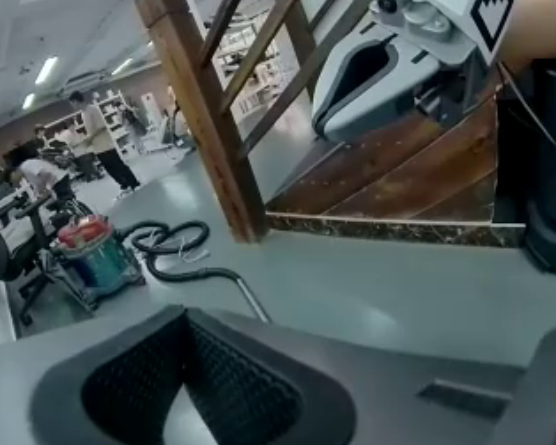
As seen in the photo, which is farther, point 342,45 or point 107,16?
point 107,16

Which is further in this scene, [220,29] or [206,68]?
[206,68]

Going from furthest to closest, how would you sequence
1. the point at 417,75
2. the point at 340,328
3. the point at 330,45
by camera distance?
the point at 340,328
the point at 330,45
the point at 417,75

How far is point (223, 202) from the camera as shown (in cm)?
134.7

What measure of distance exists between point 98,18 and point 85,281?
4255 mm

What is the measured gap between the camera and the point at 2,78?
7.724 ft

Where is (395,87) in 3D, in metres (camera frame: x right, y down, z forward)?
(0.092, -0.094, 0.188)

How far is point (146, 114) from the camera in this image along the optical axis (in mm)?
3918

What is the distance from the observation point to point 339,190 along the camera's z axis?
1184mm

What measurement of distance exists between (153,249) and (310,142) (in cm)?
173.2

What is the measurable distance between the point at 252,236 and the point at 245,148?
0.487 meters

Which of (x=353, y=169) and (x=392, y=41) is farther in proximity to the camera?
(x=353, y=169)

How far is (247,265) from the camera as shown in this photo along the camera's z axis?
131.5cm

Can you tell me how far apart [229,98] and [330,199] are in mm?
617

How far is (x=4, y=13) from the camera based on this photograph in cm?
114.4

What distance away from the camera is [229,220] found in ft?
4.635

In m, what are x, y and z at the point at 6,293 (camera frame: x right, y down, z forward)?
(-1.849, 0.614, 1.252)

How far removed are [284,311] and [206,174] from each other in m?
1.903

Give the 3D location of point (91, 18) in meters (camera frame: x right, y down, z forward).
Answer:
(-2.642, -3.150, 2.648)

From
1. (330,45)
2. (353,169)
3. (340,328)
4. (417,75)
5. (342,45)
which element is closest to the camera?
(417,75)

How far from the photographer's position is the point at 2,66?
2047mm

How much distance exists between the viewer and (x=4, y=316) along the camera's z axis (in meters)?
0.948

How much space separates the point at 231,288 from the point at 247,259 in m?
0.199
